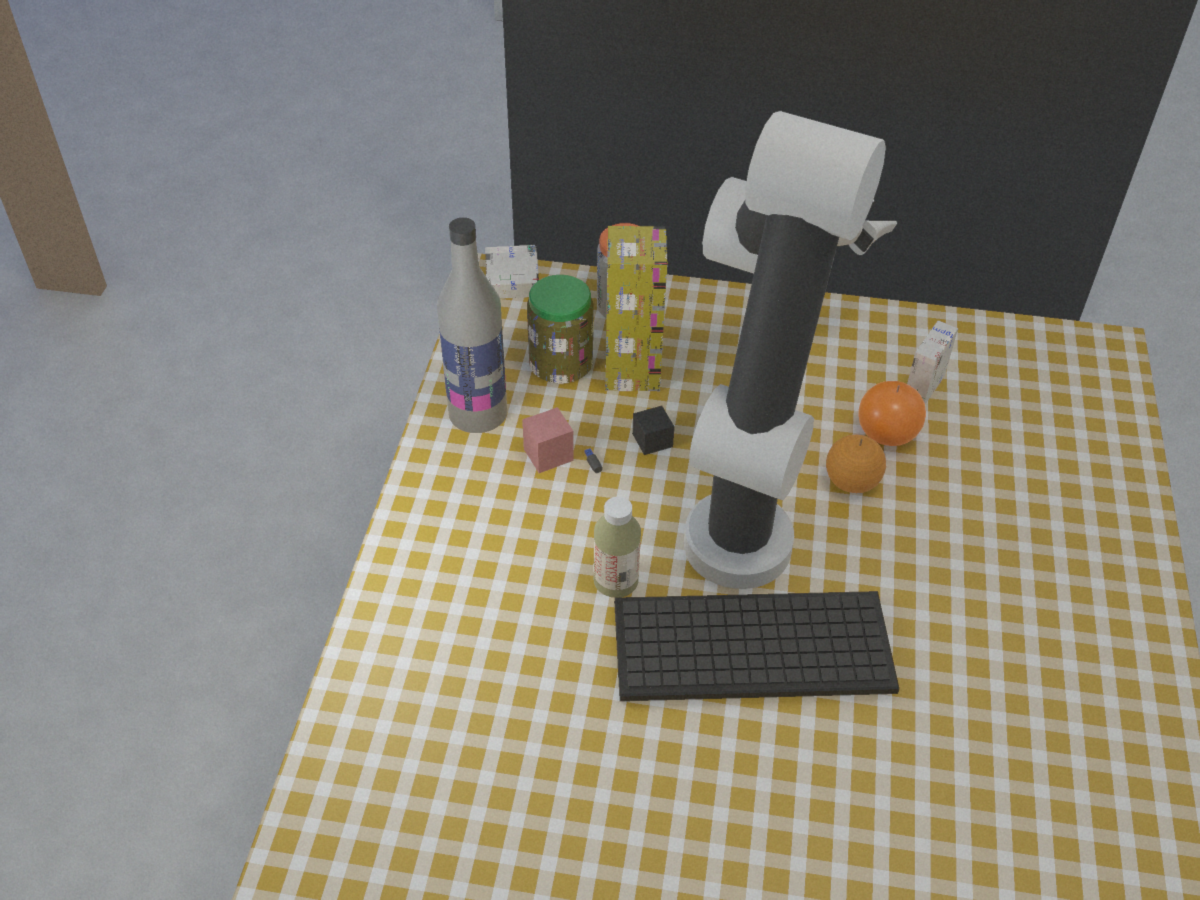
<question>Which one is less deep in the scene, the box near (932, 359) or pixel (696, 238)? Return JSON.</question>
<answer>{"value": "box near (932, 359)"}</answer>
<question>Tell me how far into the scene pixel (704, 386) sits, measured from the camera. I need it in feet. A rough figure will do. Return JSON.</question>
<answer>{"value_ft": 6}</answer>
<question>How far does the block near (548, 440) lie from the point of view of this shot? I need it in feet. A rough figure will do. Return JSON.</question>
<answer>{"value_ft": 5}</answer>
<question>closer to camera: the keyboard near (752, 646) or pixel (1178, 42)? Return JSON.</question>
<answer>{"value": "keyboard near (752, 646)"}</answer>
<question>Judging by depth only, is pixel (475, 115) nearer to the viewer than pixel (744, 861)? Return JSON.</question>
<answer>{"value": false}</answer>
